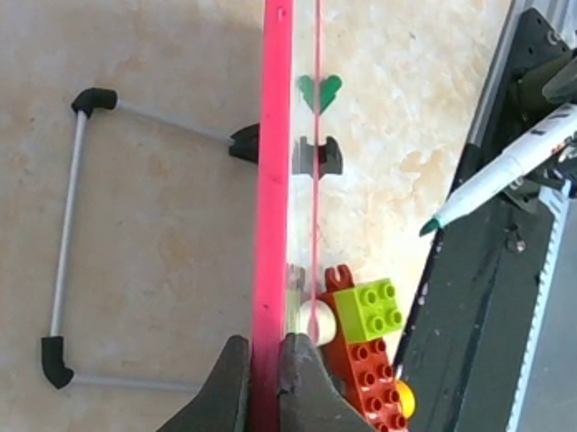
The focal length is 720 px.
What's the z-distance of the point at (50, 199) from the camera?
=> ~36.0 cm
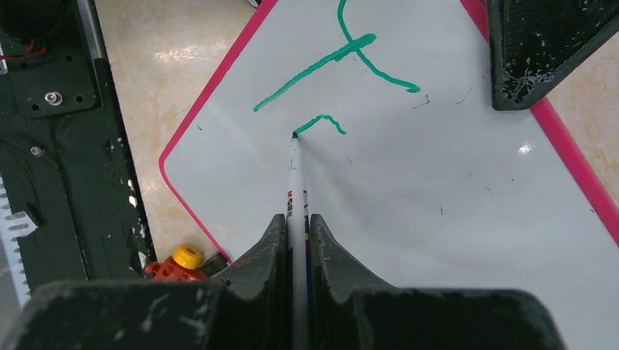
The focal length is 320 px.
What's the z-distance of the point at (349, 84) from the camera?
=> ~15.0 cm
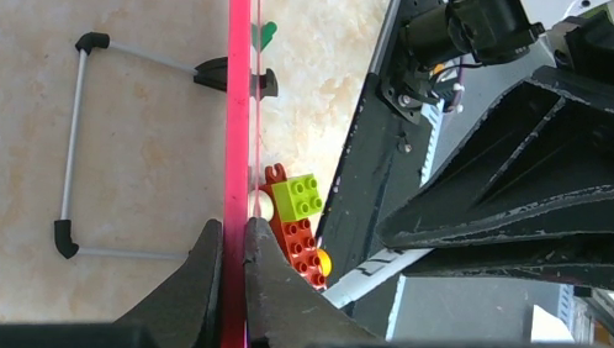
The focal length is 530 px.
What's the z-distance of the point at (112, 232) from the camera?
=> ~35.5 cm
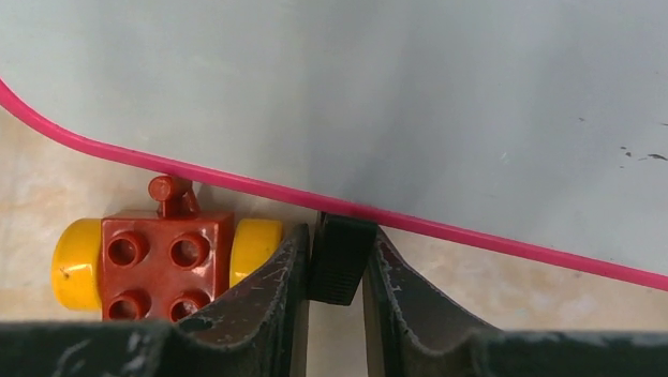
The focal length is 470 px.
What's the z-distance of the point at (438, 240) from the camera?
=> ~15.4 cm
